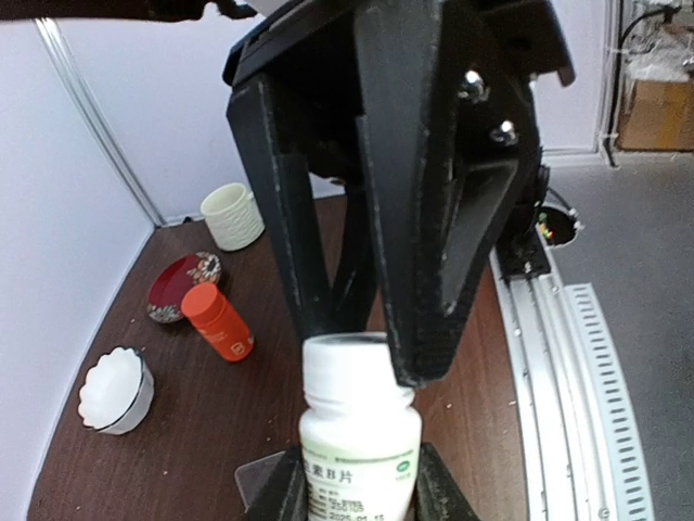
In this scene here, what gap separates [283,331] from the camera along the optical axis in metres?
0.482

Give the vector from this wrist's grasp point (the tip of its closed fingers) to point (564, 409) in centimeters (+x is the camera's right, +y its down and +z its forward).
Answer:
(21.4, 9.0, 22.7)

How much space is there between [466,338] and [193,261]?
0.486 m

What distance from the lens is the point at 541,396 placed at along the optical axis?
339 mm

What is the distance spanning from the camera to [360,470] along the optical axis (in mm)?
69

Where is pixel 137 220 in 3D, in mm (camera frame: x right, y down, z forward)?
(-521, -120, 755)

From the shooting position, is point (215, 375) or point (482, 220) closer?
point (482, 220)

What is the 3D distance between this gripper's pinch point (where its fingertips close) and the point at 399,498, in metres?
0.024

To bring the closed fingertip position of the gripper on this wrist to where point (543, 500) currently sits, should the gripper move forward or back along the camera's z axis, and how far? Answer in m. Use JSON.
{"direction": "forward", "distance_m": 0.175}

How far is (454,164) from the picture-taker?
0.096m

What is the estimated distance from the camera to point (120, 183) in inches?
28.00

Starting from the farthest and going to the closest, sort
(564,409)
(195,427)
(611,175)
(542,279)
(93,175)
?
1. (93,175)
2. (611,175)
3. (542,279)
4. (195,427)
5. (564,409)

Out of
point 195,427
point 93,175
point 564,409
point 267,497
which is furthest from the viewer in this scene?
point 93,175

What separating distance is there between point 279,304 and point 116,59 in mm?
595

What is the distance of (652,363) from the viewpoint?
31.6 centimetres

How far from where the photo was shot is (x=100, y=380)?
45.3 cm

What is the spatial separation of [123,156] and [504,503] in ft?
3.062

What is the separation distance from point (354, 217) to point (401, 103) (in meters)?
0.058

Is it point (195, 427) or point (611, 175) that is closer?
point (195, 427)

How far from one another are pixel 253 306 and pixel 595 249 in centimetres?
50.8

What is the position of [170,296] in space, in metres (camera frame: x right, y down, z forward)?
(-0.325, 0.044, 0.581)

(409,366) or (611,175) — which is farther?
(611,175)

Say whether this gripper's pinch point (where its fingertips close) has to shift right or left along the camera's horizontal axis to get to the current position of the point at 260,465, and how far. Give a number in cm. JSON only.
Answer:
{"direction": "left", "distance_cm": 10.8}

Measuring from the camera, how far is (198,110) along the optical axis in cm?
62.3

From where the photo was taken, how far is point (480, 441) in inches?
12.85

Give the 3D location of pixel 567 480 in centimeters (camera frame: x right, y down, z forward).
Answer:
(20.2, 20.0, 27.1)

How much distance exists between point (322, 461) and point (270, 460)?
344 millimetres
